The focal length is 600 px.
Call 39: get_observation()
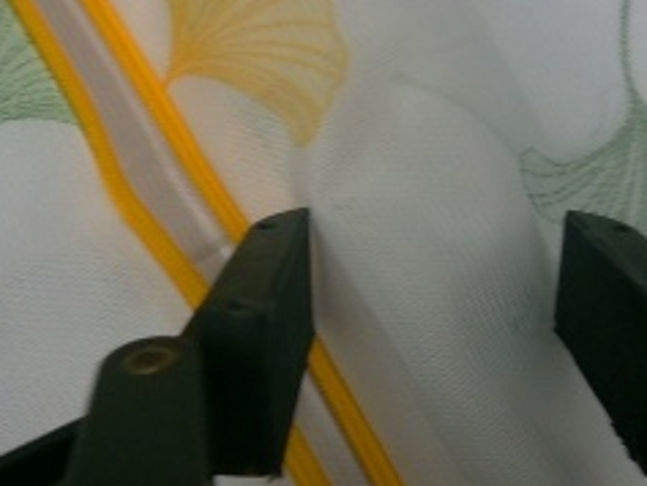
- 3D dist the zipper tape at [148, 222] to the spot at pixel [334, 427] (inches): 2.3
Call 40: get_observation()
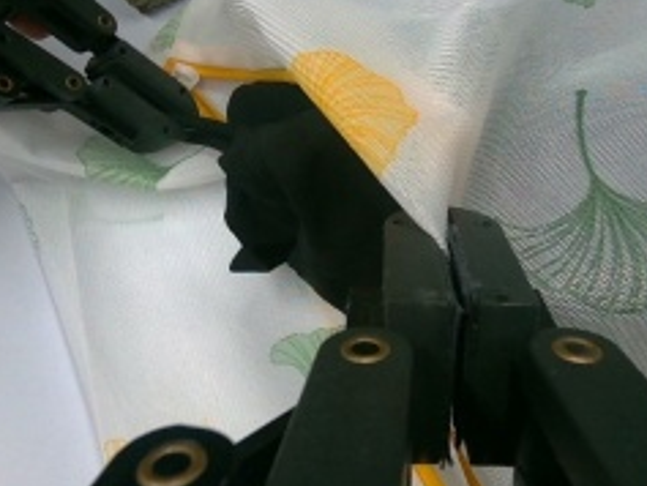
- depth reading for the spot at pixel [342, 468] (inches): 2.2
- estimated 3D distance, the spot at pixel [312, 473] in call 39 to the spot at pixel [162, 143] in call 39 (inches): 3.0
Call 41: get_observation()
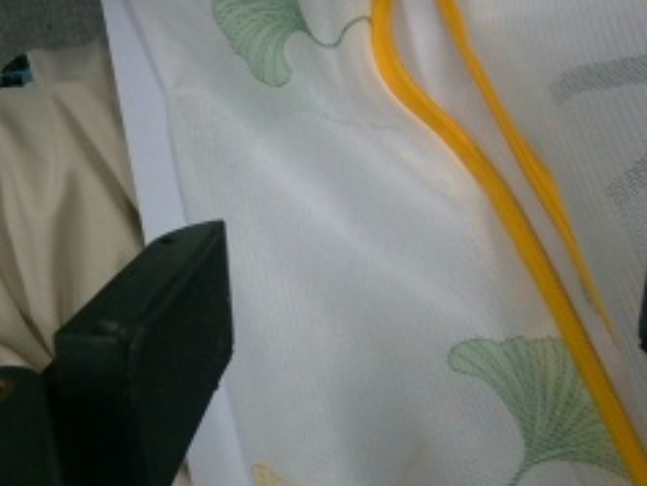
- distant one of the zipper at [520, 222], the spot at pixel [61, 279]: spot at pixel [61, 279]
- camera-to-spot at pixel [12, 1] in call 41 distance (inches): 39.1
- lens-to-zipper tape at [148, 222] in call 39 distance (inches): 5.0
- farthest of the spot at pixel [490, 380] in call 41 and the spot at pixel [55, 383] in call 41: spot at pixel [490, 380] in call 41
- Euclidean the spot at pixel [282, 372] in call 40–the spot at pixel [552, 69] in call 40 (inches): 6.6
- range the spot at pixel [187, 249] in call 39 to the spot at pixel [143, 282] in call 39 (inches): 0.4
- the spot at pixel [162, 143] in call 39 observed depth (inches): 5.1
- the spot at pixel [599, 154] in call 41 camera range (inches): 6.1
